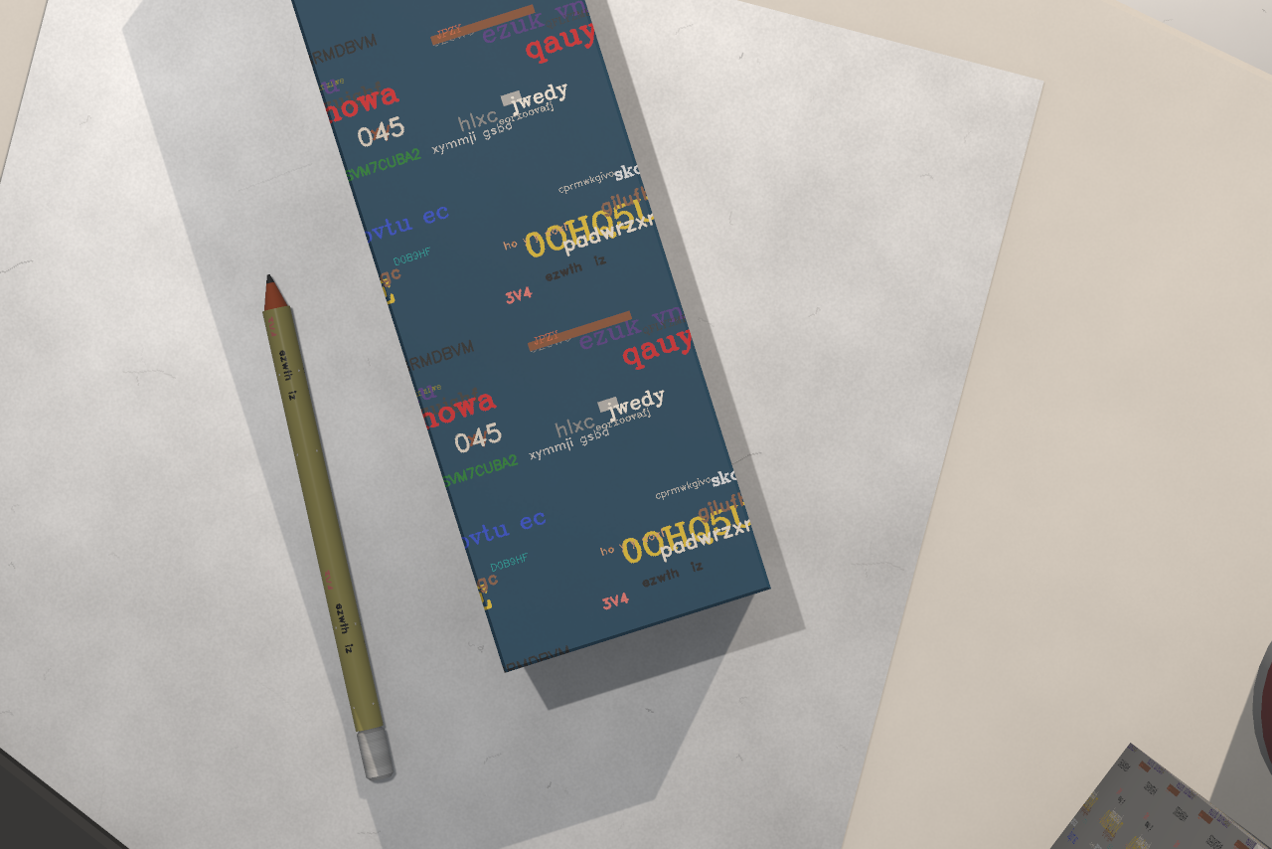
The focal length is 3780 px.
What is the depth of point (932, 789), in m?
0.990
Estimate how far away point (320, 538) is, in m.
0.981
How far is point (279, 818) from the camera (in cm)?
98.9
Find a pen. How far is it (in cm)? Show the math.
Pixel: (326, 535)
Edge pixels: (268, 274), (380, 779)
Apparent size = sqrt((380 - 268)^2 + (779 - 274)^2) = 517 px
Physical size: about 13.4 cm
Depth = focal length * physical size / apparent size = 3780 * 13.4 / 517 = 98.0 cm
